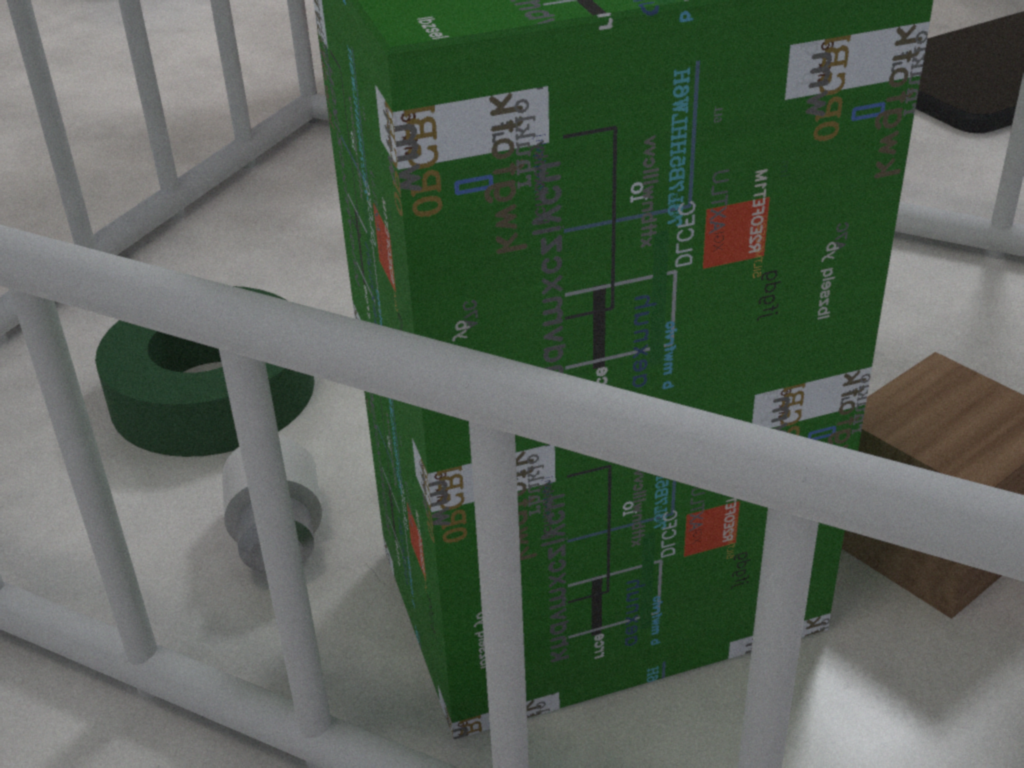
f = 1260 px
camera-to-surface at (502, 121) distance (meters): 0.195
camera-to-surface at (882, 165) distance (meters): 0.225
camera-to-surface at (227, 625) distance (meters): 0.307
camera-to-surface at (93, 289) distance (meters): 0.212
